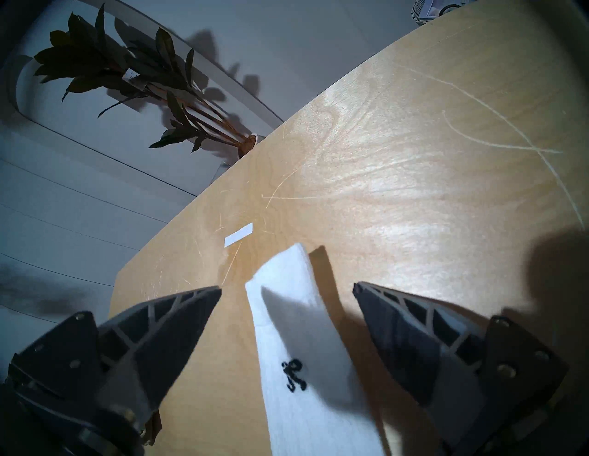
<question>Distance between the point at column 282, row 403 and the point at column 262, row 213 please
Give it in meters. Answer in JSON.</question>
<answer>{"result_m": 0.141}</answer>
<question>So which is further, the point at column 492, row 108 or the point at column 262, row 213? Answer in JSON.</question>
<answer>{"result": "point at column 262, row 213"}</answer>
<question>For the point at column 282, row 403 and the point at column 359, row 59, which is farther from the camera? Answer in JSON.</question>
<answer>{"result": "point at column 359, row 59"}</answer>
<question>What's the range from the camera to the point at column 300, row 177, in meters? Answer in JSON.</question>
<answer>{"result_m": 0.178}</answer>
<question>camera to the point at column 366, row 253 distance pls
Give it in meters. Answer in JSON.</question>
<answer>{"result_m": 0.121}</answer>
